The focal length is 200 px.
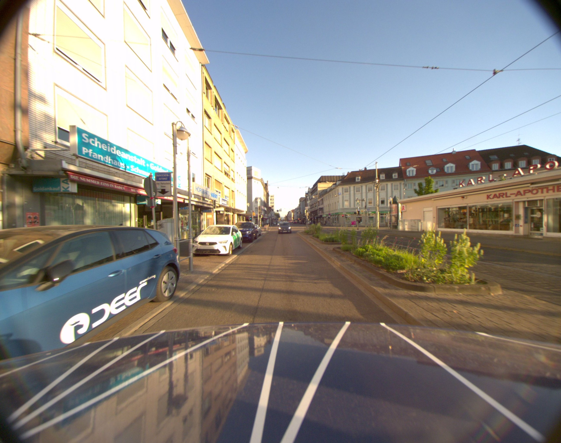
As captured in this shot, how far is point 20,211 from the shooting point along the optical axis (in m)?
5.55

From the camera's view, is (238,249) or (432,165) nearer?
(238,249)

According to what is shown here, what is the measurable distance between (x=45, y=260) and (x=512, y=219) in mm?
21677

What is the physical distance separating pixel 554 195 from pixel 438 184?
39251 mm

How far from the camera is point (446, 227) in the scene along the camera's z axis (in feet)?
65.2

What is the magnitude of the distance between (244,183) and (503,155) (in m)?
56.5

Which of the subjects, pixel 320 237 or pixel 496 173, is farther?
pixel 496 173

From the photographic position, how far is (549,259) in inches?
299

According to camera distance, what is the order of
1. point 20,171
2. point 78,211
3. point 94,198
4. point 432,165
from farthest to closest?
1. point 432,165
2. point 94,198
3. point 78,211
4. point 20,171

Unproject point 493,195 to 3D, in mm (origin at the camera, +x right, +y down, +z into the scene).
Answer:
(15811, -2082, 14714)

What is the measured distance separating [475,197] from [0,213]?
84.4ft

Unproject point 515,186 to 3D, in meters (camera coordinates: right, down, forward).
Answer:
(15.71, -2.47, 13.21)

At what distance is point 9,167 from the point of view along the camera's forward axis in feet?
17.1

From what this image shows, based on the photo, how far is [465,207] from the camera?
19534 millimetres

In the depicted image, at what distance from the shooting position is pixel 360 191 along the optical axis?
51.4 m

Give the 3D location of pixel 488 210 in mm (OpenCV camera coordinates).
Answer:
(19791, -1223, 18817)

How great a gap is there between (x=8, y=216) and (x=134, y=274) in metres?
5.47

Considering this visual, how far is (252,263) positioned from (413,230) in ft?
74.0

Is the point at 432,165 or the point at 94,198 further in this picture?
the point at 432,165

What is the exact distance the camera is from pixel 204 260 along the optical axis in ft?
29.1

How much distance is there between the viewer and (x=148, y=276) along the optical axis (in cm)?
339

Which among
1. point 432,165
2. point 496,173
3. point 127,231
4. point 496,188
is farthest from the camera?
point 432,165

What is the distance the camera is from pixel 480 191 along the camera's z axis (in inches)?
606
